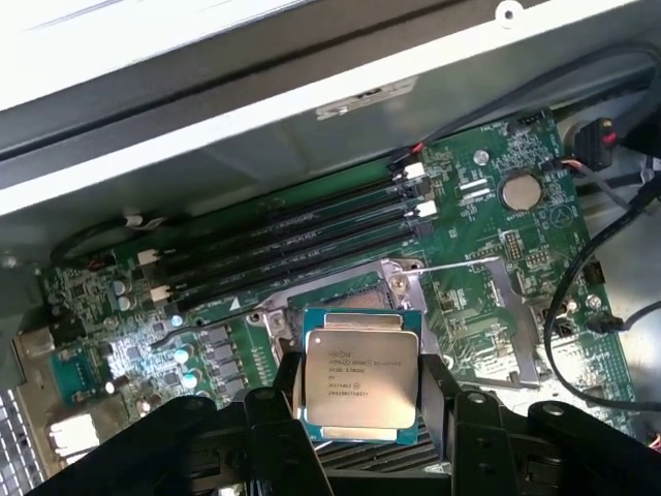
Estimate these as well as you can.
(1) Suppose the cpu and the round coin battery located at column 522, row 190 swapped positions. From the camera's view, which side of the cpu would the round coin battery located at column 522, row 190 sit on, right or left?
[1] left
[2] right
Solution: [1] left
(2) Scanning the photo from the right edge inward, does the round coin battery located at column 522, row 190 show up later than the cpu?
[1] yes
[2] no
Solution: [2] no
